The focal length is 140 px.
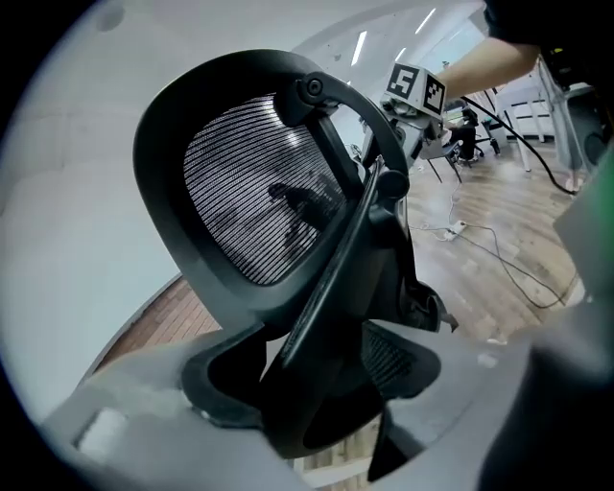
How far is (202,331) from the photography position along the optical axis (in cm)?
78.1

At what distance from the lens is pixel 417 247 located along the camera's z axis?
114.0cm

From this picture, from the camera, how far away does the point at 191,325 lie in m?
0.747
